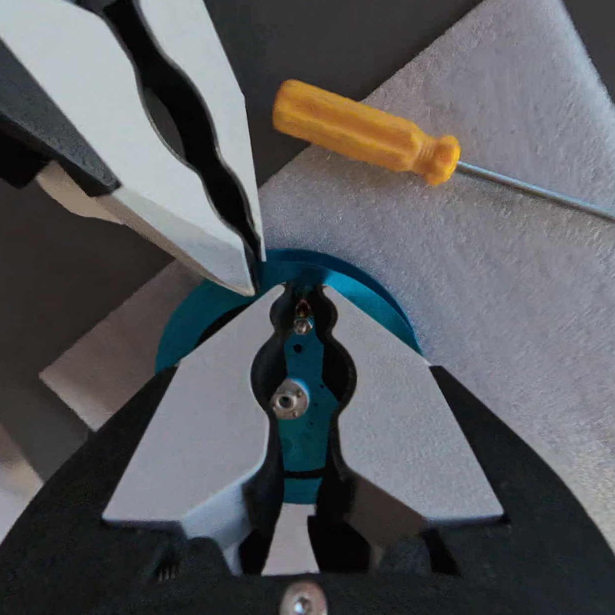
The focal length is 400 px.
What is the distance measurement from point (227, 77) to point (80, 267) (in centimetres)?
12.1

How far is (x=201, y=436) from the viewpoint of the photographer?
7.8 cm

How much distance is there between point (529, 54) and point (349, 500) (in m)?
0.162

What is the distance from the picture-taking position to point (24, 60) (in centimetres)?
8.9

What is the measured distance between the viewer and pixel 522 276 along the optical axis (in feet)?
0.552

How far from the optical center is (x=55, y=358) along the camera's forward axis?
0.219 meters

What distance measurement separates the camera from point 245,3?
6.17 inches

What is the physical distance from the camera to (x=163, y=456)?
0.073 m

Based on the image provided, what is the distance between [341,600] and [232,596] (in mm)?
14

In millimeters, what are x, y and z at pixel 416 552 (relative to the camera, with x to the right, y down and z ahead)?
(16, 36, 57)

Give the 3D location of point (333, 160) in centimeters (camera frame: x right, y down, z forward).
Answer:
(1.0, -5.9, 16.6)

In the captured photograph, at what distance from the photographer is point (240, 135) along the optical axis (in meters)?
0.139

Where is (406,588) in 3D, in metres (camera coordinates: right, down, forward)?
(0.013, 0.036, 0.050)

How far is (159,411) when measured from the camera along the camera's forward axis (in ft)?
0.273

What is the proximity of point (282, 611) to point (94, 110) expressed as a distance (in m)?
0.111

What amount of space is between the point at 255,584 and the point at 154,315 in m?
0.168

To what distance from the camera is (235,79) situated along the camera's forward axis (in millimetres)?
137

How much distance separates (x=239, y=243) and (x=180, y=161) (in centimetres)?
3.1
